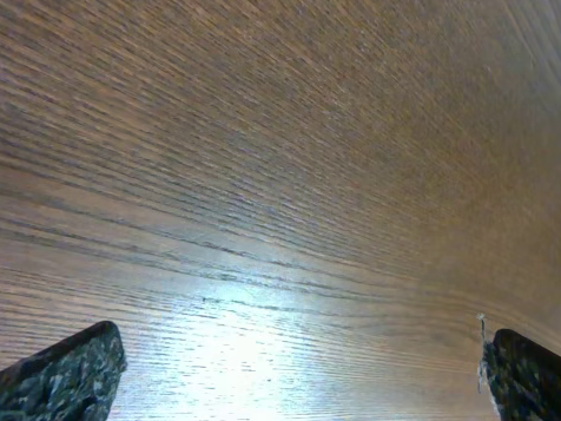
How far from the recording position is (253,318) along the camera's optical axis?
16.5 cm

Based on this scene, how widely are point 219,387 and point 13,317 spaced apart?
0.086m

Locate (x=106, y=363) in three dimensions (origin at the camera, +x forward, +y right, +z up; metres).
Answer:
(0.091, -0.040, -0.035)

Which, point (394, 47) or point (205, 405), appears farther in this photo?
point (205, 405)

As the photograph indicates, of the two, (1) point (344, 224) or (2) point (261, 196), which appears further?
(1) point (344, 224)

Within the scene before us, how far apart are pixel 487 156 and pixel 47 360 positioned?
0.209m

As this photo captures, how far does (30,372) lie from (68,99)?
0.225ft

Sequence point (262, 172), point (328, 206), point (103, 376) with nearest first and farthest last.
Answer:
point (103, 376), point (262, 172), point (328, 206)

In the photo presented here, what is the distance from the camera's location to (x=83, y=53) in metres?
0.103

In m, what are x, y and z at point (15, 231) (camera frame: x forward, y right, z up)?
(0.112, -0.073, -0.006)

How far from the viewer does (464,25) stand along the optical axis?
0.522 ft

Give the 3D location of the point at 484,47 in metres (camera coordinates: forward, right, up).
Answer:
(0.170, 0.095, 0.076)

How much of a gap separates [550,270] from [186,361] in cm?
30.1

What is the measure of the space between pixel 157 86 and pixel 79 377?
0.254 ft

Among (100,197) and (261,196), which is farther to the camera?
(261,196)

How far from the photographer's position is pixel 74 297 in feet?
0.414

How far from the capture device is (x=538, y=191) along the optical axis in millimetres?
242

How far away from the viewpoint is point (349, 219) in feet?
0.556

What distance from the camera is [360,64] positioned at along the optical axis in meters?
0.142

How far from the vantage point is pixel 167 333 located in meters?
0.147

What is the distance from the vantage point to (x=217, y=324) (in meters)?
0.157

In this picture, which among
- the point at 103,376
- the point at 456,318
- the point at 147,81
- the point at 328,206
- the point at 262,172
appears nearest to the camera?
the point at 103,376

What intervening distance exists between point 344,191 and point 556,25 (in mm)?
151
